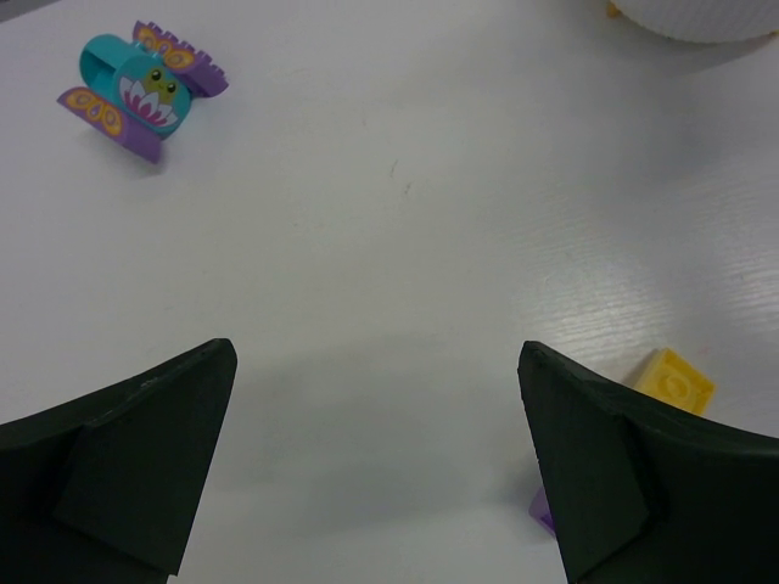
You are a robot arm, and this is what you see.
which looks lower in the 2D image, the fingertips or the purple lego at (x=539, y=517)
The purple lego at (x=539, y=517).
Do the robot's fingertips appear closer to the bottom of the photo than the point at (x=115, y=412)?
No.
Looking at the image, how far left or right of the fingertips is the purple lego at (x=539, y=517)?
Right: 76 millimeters.
